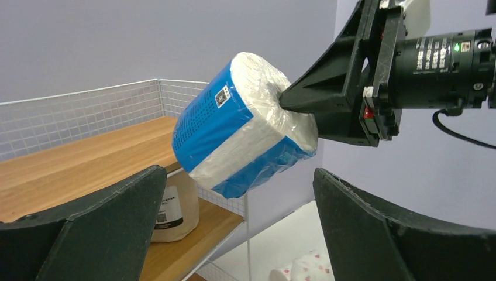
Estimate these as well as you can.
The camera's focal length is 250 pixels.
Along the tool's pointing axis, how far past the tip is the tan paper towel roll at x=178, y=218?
around 2.9 in
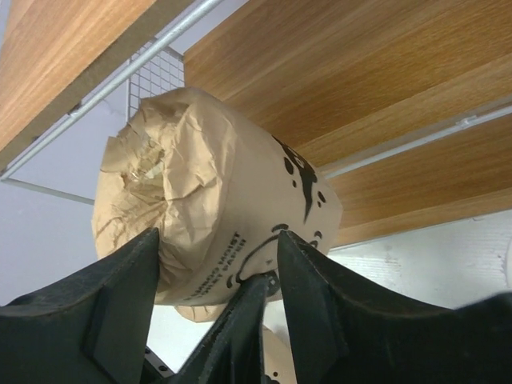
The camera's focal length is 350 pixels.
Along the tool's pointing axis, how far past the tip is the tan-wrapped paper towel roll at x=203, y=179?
around 0.5 in
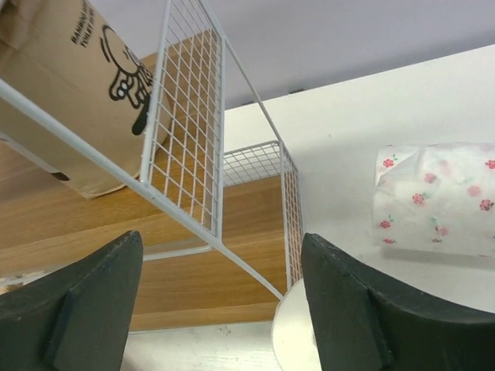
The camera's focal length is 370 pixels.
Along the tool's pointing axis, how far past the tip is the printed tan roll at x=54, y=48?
around 3.8 in
